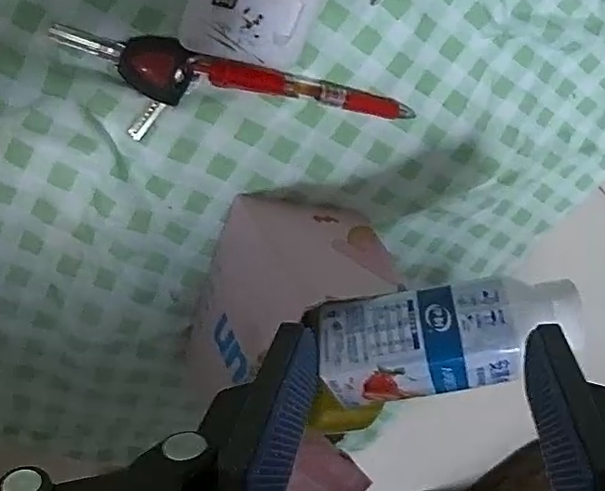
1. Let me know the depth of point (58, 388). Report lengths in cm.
roughly 41.7 centimetres
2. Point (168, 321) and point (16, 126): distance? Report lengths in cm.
roughly 17.8 centimetres
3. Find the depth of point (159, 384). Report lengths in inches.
roughly 17.6 inches
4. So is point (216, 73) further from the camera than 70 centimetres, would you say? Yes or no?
no
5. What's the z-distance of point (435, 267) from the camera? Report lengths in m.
roughly 0.472 metres
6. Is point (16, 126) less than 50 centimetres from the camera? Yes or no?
yes
